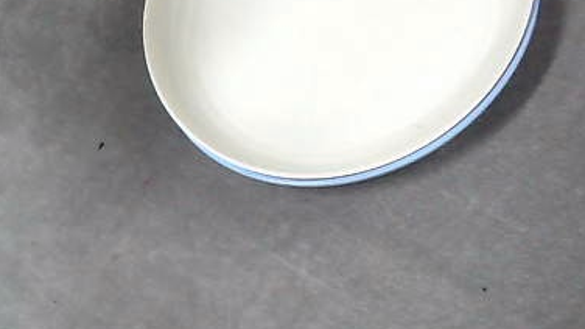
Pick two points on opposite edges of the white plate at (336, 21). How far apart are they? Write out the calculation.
True span: about 19.9 cm
Opposite edges: (143, 31), (531, 31)
Apparent span = 531 - 143 = 388 px
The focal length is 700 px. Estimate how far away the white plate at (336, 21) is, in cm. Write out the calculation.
Depth = focal length * true span / apparent span = 700 * 19.9 / 388 = 35.9 cm
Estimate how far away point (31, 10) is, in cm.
48.3
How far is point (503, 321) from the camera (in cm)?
31.4
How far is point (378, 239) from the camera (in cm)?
34.8
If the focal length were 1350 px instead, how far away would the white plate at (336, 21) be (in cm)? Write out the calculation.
Depth = focal length * true span / apparent span = 1350 * 19.9 / 388 = 69.2 cm
